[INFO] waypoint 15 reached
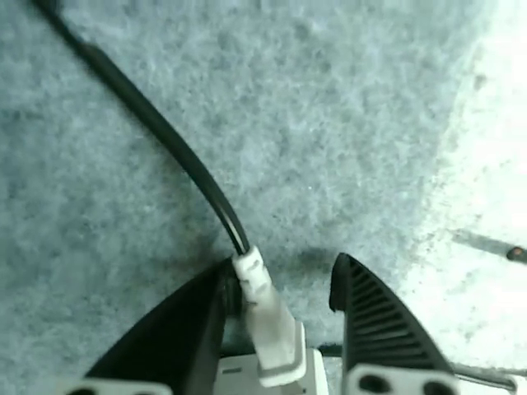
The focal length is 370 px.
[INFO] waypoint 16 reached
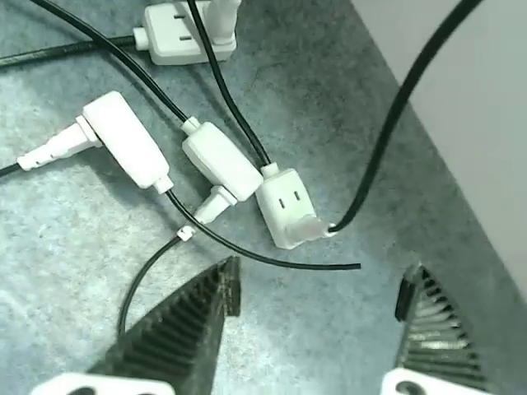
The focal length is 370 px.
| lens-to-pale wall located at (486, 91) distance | 0.265 metres |
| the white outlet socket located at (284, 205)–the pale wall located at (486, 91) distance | 0.167 metres |
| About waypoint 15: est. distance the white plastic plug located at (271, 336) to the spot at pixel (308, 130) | 0.060 metres |
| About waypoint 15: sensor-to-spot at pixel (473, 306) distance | 0.137 metres |
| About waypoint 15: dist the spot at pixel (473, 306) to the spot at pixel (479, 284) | 0.009 metres |
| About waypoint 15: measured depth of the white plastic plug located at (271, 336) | 0.105 metres |
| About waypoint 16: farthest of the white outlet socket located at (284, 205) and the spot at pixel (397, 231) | the spot at pixel (397, 231) |
